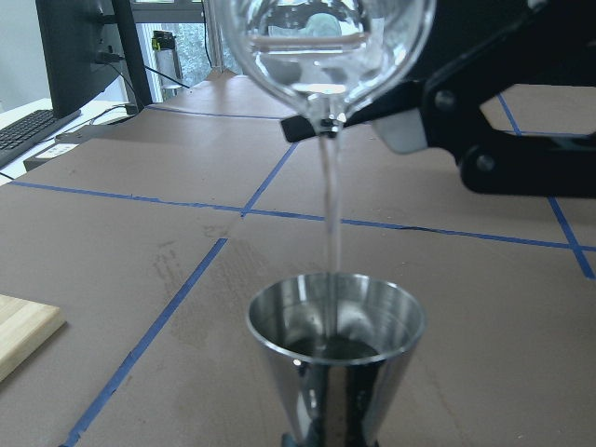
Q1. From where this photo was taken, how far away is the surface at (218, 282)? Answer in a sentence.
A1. It's 449 millimetres away.

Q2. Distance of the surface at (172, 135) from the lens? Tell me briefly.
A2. Looks like 852 millimetres.

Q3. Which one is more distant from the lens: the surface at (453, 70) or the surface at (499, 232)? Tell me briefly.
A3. The surface at (499, 232), I'd say.

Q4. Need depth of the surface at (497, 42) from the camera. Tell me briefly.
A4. About 102 millimetres.

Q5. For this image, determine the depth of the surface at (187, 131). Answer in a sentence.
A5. The camera is 872 millimetres from the surface at (187, 131).

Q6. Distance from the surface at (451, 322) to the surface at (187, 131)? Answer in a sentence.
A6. It comes to 662 millimetres.

